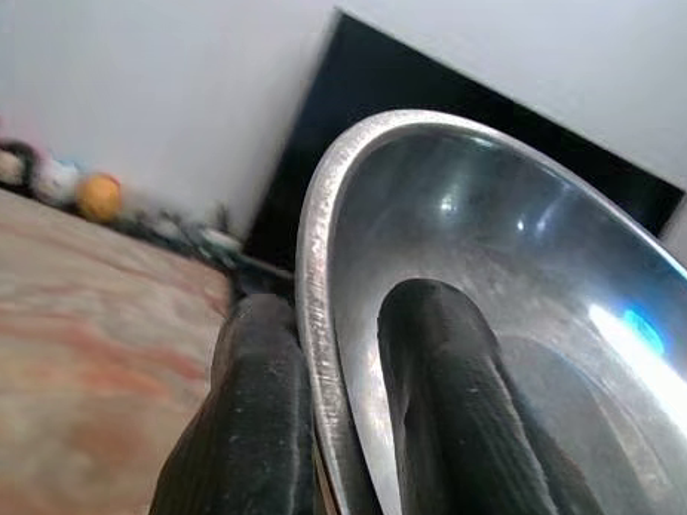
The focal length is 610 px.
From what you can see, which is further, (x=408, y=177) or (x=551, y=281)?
(x=551, y=281)

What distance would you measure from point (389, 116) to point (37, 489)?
0.298 metres

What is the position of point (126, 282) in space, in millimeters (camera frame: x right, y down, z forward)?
(-249, 29, 675)

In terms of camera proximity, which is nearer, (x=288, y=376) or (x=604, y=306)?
(x=288, y=376)

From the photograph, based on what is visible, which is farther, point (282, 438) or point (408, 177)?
point (408, 177)

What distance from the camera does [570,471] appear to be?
0.061 metres

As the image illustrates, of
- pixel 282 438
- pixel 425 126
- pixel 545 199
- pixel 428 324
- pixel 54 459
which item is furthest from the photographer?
pixel 54 459

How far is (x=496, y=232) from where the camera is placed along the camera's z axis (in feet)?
0.650

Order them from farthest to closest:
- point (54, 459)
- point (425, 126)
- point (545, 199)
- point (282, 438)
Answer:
1. point (54, 459)
2. point (545, 199)
3. point (425, 126)
4. point (282, 438)

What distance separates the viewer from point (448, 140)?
6.76 inches

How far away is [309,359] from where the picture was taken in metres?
0.083

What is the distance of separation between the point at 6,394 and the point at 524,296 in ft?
1.155

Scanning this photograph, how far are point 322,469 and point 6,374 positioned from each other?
0.413m

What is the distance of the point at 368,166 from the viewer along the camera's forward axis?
0.141 metres

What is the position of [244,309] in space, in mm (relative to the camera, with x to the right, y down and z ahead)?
(-16, 8, 93)

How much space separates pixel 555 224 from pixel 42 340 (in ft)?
1.379

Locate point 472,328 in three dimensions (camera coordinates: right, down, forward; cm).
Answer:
(1.8, 1.0, 8.4)

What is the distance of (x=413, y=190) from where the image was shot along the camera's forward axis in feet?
0.553

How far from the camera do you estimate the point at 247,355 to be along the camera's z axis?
0.074 m

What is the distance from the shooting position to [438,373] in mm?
74

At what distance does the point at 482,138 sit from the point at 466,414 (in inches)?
5.09

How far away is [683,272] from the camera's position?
0.213 m
